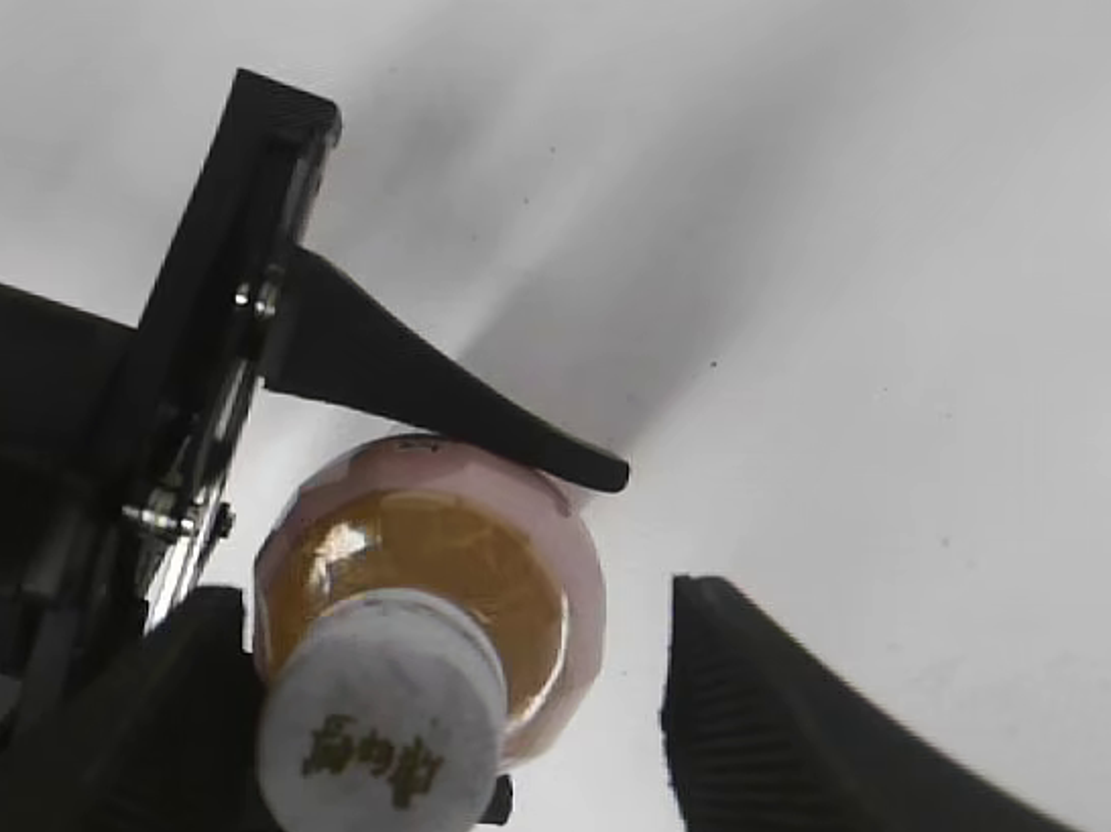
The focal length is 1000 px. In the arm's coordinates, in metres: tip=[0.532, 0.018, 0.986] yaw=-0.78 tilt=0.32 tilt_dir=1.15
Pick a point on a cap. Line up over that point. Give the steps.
Cap: pixel (383, 731)
Going straight down, the gripper lands at: (463, 645)
Error right in the picture ≈ -0.009 m
Error up in the picture ≈ -0.009 m
Picture right, in the arm's axes = (cos(yaw), sin(yaw)) = (cos(-0.78), sin(-0.78)) = (0.711, -0.703)
Picture up, in the arm's axes = (-sin(yaw), cos(yaw)) = (0.703, 0.711)
Move = error right × picture right + error up × picture up = -0.009 × (0.711, -0.703) + (-0.009) × (0.703, 0.711) = (-0.013, 0.000) m
Target = tip + move = (0.532, 0.018) + (-0.013, 0.000) = (0.519, 0.018) m
Distance to move = √((-0.013)² + 0.000²) = 0.013 m
Lined up before moving (within 0.02 m)? 0.013 < 0.02, so yes
